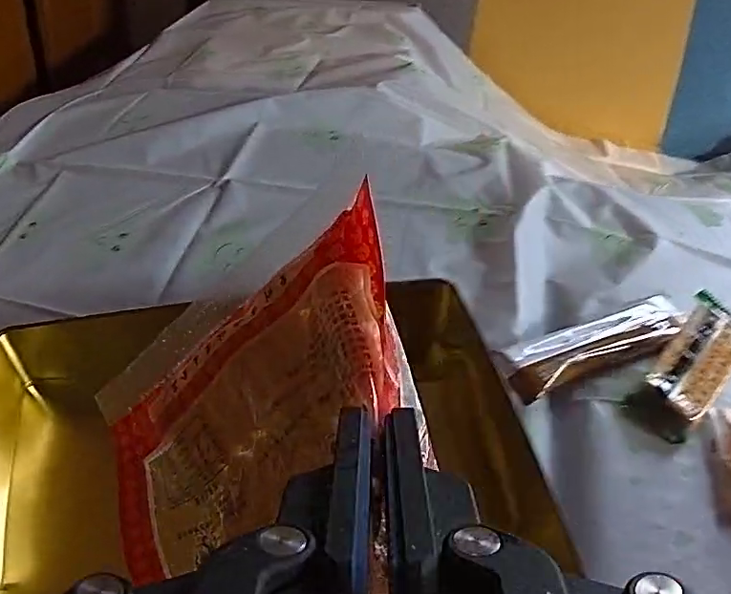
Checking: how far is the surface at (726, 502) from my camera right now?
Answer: Roughly 293 millimeters from the viewpoint.
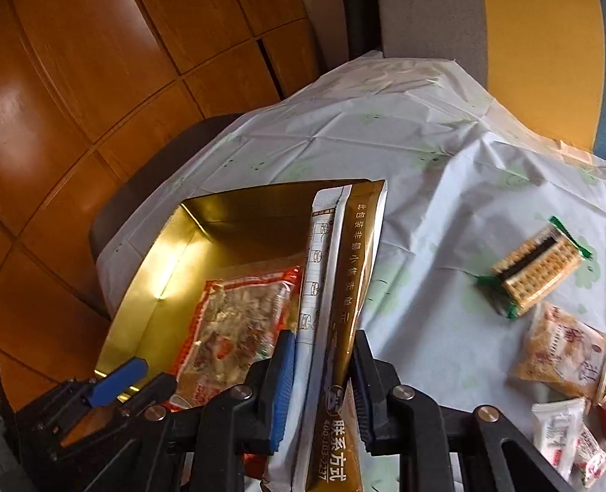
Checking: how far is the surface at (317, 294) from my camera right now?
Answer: Roughly 117 millimeters from the viewpoint.
